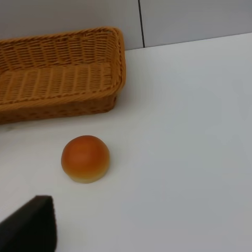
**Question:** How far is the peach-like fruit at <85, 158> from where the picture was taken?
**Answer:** approx. 42.2cm

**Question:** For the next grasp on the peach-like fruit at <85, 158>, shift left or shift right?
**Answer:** left

